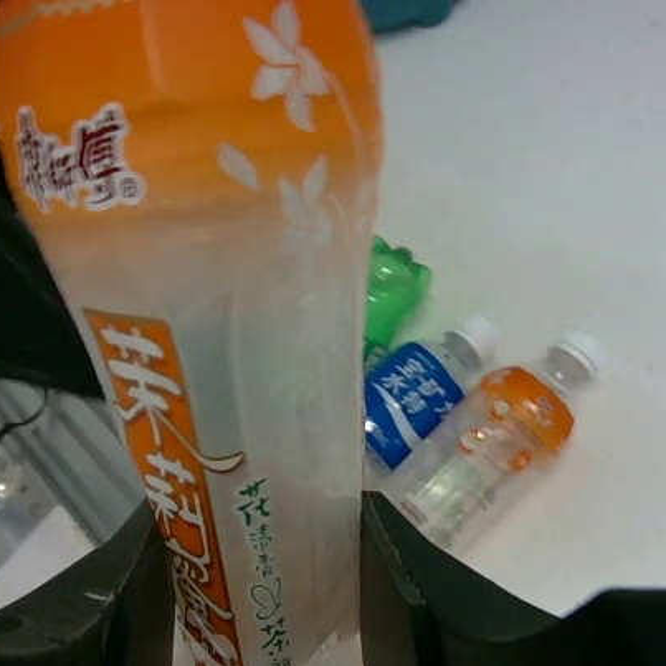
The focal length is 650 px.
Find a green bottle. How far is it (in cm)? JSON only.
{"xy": [399, 281], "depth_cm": 45.2}
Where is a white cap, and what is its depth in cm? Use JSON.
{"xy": [579, 346], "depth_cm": 39.3}
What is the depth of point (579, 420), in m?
0.411
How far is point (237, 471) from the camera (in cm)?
10.0
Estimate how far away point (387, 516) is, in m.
0.122
